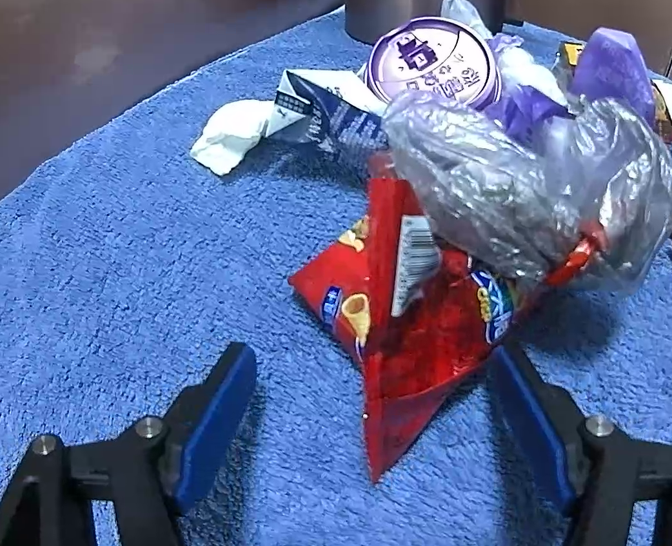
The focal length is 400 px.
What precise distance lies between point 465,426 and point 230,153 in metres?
0.18

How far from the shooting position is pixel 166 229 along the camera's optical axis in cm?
18.9

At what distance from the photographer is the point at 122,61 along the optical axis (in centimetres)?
26.4

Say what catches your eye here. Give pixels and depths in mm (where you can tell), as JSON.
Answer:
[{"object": "crumpled clear plastic bag", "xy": [529, 187]}, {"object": "blue towel", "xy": [91, 297], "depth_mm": 168}, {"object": "milk carton", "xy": [316, 110], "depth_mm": 174}, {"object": "purple-lidded cup", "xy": [433, 65], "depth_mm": 190}, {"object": "red snack bag", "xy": [413, 323], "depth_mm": 103}]

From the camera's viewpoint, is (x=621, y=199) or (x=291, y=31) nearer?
(x=621, y=199)

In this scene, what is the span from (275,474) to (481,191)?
0.11 m

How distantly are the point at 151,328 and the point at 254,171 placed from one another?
10.1cm

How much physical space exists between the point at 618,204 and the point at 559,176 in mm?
20

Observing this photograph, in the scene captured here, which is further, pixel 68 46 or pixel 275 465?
pixel 68 46

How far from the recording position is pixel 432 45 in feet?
0.63

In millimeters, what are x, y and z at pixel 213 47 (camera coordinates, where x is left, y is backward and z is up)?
(123, -325, 213)

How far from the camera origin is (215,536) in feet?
0.34

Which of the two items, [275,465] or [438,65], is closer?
[275,465]

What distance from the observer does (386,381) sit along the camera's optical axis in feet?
0.33

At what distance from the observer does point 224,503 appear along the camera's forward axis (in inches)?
4.40

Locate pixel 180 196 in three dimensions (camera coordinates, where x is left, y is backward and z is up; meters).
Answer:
(0.086, -0.203, 0.040)

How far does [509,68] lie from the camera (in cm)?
20.7

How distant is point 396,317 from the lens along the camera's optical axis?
3.87 inches
